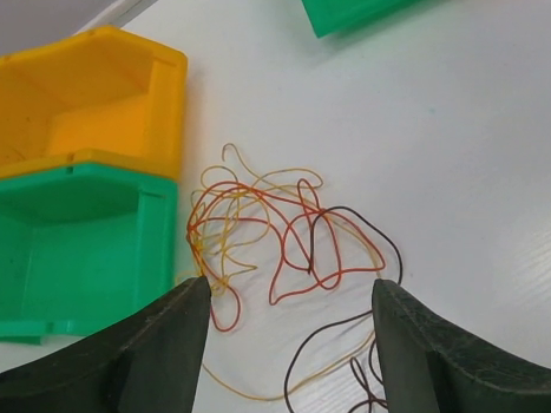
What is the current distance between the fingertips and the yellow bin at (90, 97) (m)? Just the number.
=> 0.380
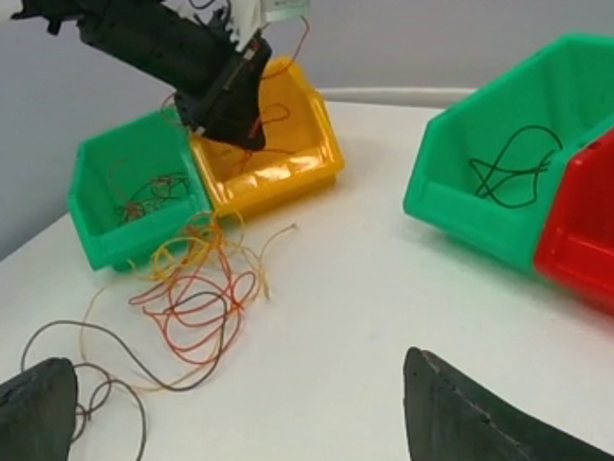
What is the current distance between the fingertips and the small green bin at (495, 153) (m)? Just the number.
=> 0.422
